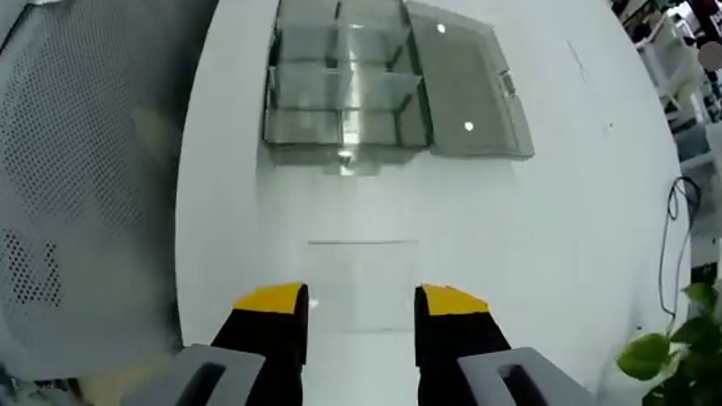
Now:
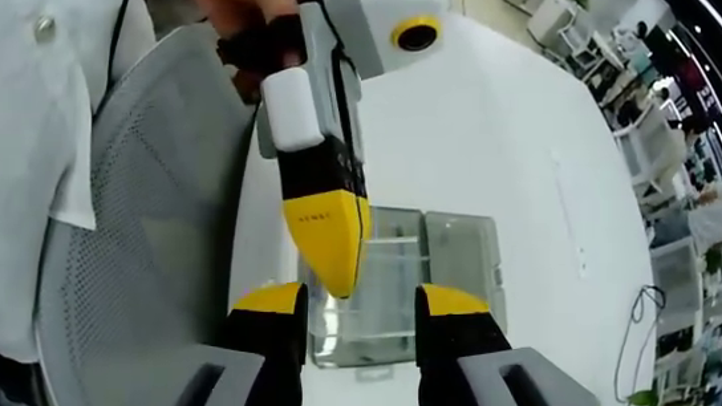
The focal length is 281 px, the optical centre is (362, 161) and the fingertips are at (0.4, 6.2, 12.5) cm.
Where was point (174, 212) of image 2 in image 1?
[141, 31]
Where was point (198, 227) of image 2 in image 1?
[163, 52]
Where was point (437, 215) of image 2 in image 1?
[422, 8]
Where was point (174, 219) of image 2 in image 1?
[140, 36]
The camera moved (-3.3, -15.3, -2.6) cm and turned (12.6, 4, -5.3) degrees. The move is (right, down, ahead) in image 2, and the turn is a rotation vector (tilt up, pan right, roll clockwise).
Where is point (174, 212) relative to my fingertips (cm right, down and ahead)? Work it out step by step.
In image 1: (141, 31)
Lens distortion: too large to triangulate
Depth by eye ~ 21.5 cm
Right of the camera ~ -17.4 cm
Down from the camera ~ 4.7 cm
Offset = (right, down, depth) - fingertips = (-17.4, 4.7, 21.5) - (0.4, 6.2, 12.5) = (-17.8, -1.5, 9.0) cm
Between the fingers? no
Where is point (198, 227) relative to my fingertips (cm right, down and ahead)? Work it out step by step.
In image 1: (163, 52)
Lens distortion: too large to triangulate
Depth by eye ~ 24.5 cm
Right of the camera ~ -16.6 cm
Down from the camera ~ 6.7 cm
Offset = (right, down, depth) - fingertips = (-16.6, 6.7, 24.5) - (0.4, 6.2, 12.5) = (-17.0, 0.5, 12.0) cm
Between the fingers? no
